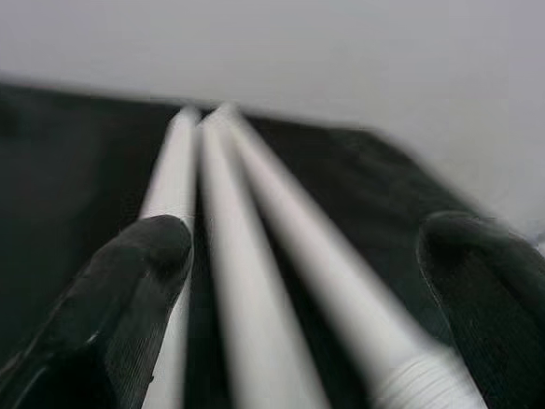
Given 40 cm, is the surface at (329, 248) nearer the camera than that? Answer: yes
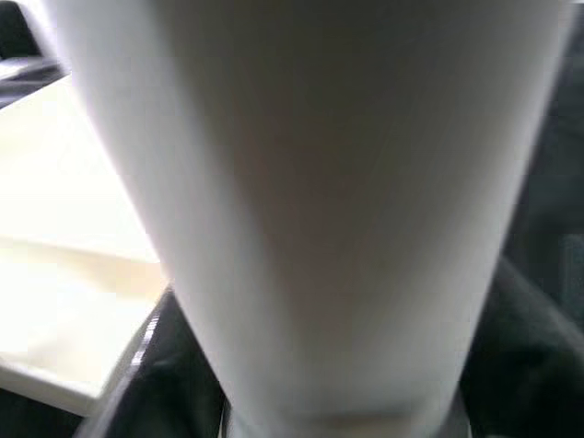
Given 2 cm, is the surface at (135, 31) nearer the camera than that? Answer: no
